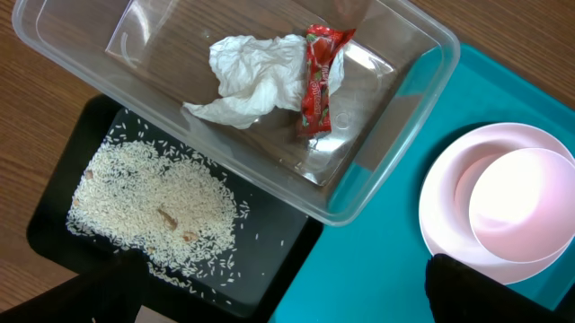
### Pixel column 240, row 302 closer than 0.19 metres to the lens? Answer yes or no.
No.

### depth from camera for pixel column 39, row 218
About 30.2 centimetres.

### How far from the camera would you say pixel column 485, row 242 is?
About 33.0 centimetres.

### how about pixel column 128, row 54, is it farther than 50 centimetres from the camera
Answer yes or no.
No.

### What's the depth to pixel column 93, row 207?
About 33.2 centimetres.

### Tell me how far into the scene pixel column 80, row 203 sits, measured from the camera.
About 33.0 centimetres.

